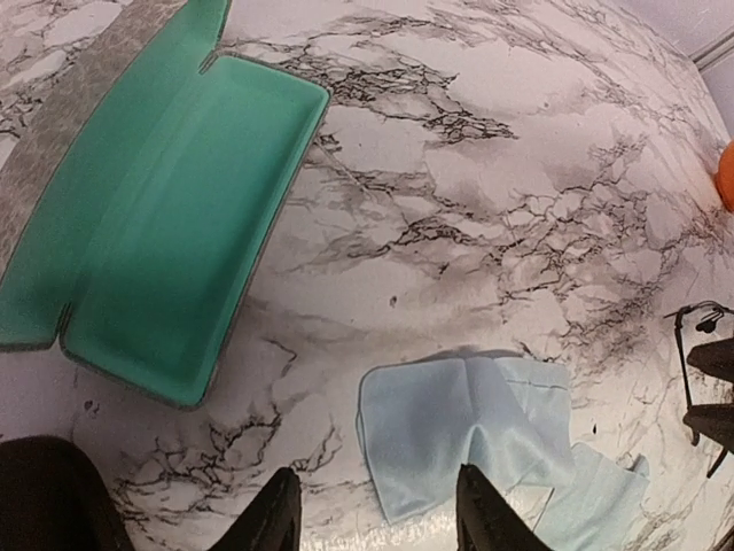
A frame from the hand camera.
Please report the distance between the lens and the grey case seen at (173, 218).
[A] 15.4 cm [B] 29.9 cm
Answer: A
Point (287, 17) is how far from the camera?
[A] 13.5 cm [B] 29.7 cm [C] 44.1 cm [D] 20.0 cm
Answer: D
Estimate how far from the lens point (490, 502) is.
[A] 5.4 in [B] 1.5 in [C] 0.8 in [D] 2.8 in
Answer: D
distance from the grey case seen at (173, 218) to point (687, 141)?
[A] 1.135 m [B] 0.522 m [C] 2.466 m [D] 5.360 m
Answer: B
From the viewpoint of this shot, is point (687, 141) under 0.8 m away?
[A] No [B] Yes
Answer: B
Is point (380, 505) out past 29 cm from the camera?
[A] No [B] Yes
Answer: A
